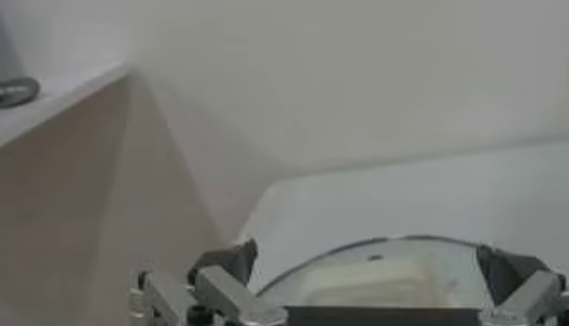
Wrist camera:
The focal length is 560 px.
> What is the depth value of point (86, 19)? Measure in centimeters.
81.0cm
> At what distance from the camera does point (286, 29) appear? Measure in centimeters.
72.9cm
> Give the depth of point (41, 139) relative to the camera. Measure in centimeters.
92.5cm
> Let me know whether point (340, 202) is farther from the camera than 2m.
no
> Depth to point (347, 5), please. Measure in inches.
27.2in
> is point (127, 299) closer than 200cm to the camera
yes
